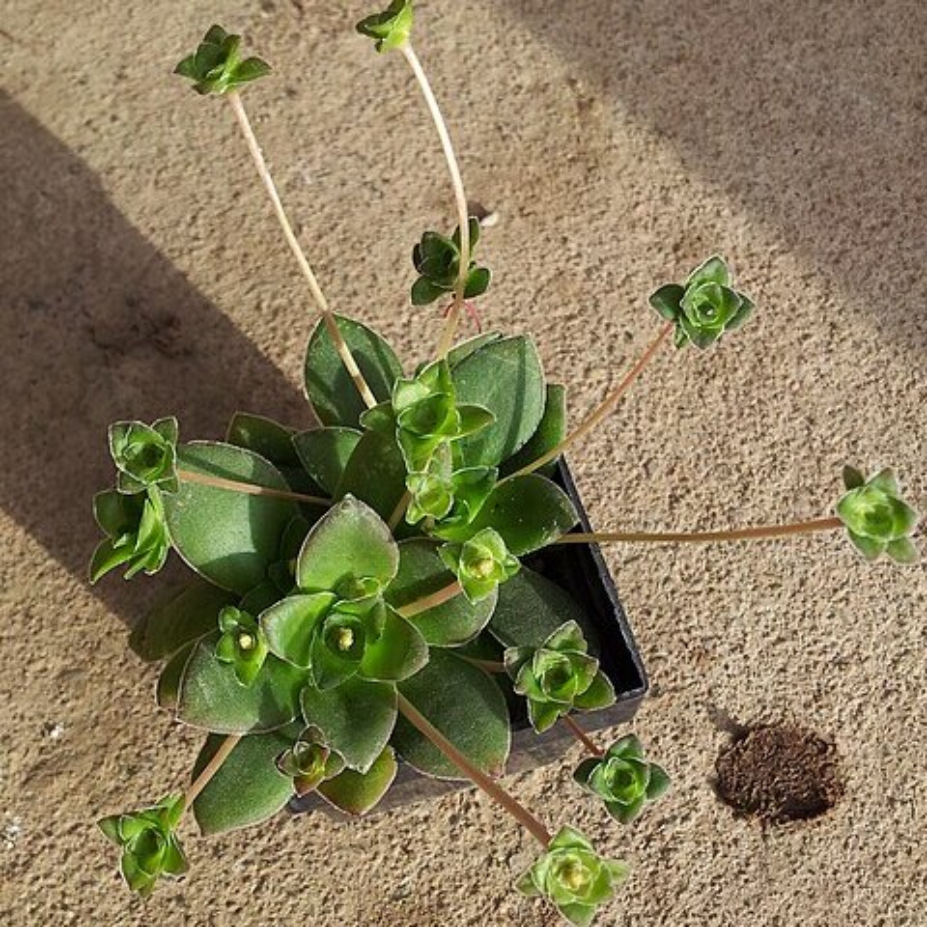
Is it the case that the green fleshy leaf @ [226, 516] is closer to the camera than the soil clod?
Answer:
yes
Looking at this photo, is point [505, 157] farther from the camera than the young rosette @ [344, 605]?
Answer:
yes
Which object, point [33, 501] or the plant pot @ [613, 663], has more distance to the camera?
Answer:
Farther: point [33, 501]
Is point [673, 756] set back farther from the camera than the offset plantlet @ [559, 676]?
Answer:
yes
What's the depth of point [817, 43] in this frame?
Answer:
Around 636 mm.
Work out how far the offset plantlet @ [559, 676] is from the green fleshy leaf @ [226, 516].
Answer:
My estimate is 88 mm.
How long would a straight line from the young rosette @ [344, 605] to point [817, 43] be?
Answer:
287 mm or so.
